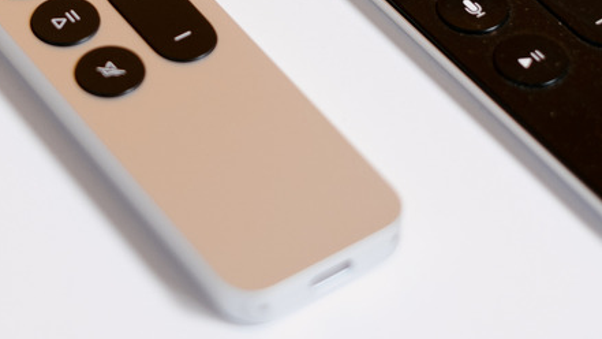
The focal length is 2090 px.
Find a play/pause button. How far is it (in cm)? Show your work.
Pixel: (530, 60)
Endpoints: (493, 53), (567, 66)
Size in the image = sqrt((567 - 493)^2 + (66 - 53)^2) = 75 px
Real size ≈ 1.3 cm
Depth = focal length * real size / size in the image = 2090 * 1.3 / 75 = 36.2 cm
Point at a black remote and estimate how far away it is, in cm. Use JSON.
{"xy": [528, 21], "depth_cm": 37.2}
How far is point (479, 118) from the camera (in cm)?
36.7
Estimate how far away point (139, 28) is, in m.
0.366
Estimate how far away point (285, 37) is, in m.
0.381
